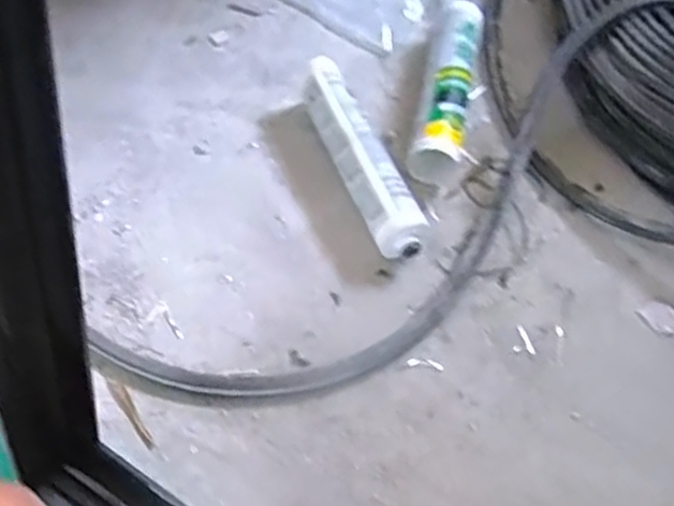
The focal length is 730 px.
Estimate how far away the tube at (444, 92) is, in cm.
75.0
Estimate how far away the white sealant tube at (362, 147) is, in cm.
69.6
